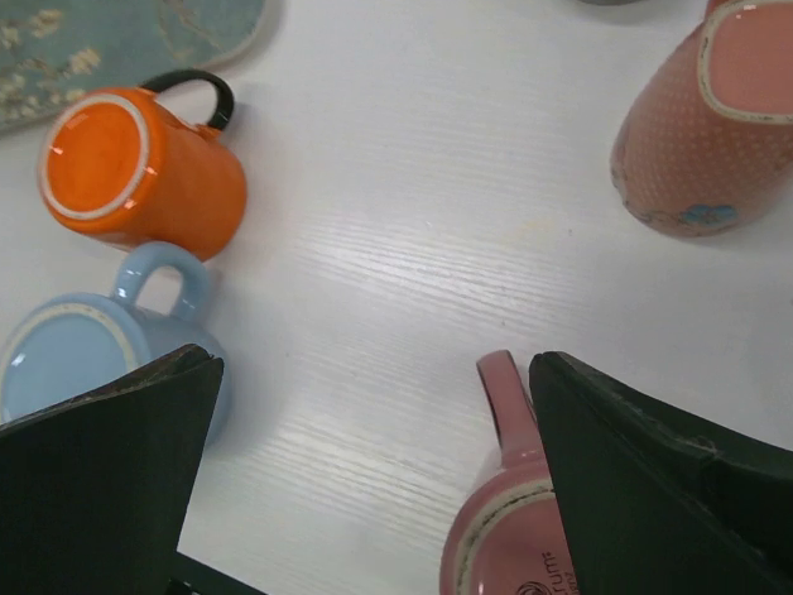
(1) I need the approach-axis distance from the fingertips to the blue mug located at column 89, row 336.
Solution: 7.4 cm
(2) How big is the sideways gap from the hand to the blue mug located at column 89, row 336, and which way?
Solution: 14.4 cm left
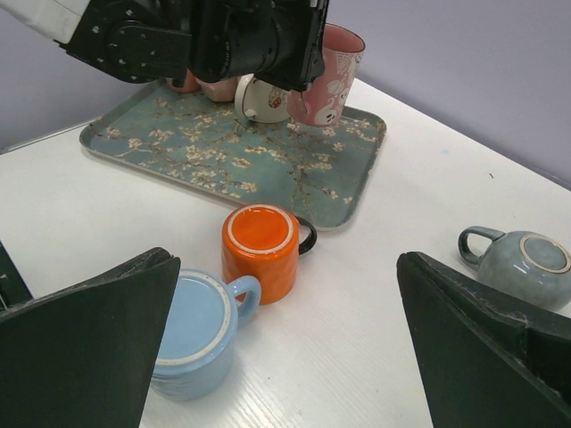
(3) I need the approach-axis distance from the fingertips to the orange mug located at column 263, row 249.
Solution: 13.9 cm
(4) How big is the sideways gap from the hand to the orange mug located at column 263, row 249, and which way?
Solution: 2.8 cm left
